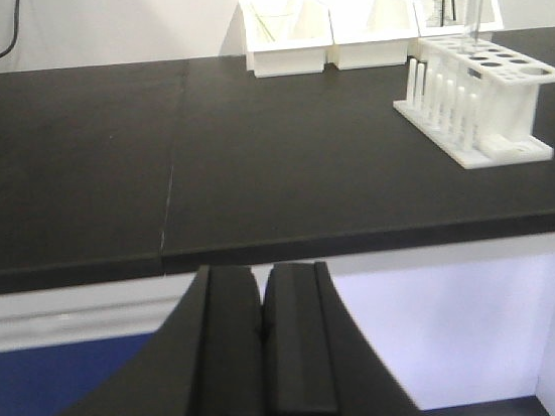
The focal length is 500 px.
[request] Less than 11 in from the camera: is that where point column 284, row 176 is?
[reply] No.
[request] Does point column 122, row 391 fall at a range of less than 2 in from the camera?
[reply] No.
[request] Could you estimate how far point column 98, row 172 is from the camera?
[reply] Roughly 23.3 in.
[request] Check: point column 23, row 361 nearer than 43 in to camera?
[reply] Yes.
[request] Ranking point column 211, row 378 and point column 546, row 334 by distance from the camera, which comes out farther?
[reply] point column 546, row 334
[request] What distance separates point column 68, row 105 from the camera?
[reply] About 32.6 in from the camera.
